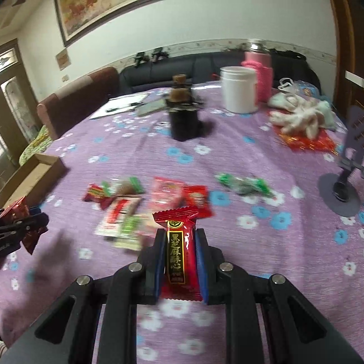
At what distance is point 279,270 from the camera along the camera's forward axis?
0.425ft

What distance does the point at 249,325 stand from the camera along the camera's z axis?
3.9cm

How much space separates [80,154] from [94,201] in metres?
0.196

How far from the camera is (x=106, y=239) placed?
189 mm

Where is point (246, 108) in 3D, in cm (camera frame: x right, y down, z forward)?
(14.9, -17.0, 35.3)

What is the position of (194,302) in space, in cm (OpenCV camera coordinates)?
(1.1, 10.7, 12.6)

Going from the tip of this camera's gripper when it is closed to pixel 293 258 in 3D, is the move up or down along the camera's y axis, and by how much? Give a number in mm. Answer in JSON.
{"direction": "down", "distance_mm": 33}

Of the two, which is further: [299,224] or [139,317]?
[299,224]

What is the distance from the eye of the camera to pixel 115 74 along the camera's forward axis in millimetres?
1564

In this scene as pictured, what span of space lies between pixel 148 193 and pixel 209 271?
17.3 cm

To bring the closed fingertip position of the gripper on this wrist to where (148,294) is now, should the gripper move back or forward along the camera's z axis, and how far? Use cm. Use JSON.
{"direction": "back", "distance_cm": 6.7}

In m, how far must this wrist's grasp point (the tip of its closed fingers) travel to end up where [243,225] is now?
0.081

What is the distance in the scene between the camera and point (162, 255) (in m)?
0.087

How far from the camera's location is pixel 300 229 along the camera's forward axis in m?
0.142

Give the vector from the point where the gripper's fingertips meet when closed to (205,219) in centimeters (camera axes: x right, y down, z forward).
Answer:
(2.5, 0.0, 6.1)

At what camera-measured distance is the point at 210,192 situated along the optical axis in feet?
0.706

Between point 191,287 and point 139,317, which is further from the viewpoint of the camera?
point 139,317

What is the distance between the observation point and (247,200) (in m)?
0.196

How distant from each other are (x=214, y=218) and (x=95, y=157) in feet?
0.922

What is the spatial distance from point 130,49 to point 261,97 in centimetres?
171.2

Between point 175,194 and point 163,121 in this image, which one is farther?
point 163,121

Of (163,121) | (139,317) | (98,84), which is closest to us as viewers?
(139,317)

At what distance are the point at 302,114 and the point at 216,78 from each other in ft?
2.976

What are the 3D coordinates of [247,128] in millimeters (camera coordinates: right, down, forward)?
(125, -104, 303)

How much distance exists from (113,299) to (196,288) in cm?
5.2

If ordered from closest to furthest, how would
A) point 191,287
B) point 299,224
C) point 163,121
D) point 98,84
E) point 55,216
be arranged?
point 191,287 < point 299,224 < point 55,216 < point 163,121 < point 98,84

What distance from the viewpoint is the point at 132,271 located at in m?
0.070
